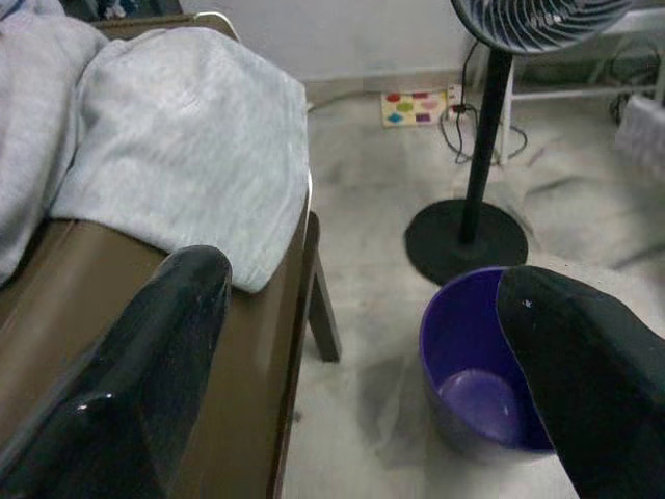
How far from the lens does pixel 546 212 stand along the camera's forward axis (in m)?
1.05

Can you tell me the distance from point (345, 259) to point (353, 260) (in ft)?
0.07

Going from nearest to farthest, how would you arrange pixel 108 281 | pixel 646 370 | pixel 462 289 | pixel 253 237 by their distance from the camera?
pixel 646 370, pixel 108 281, pixel 253 237, pixel 462 289

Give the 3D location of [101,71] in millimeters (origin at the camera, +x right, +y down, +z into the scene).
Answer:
(-127, -95, 227)

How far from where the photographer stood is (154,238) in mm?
208

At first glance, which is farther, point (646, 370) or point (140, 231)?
point (140, 231)

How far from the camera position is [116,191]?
0.658 feet

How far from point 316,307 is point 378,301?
0.898 feet

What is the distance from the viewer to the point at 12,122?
0.17 metres

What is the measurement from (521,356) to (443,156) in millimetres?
1172

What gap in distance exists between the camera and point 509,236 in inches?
38.81

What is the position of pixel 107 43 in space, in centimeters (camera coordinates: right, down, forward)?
(-14.9, -13.3, 27.3)

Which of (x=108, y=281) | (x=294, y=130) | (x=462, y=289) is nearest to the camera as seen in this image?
(x=108, y=281)

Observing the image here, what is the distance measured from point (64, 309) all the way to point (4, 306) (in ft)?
0.07

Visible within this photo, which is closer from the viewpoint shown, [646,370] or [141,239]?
[646,370]

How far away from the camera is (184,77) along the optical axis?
9.64 inches

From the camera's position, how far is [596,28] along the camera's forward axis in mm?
516

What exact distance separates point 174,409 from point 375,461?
78.0cm

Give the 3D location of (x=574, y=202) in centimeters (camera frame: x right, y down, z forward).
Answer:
(59.5, -11.6, 106.3)

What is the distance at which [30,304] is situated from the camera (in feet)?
0.55

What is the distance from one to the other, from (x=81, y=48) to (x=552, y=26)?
52.2cm

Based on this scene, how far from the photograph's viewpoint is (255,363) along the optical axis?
0.29 m
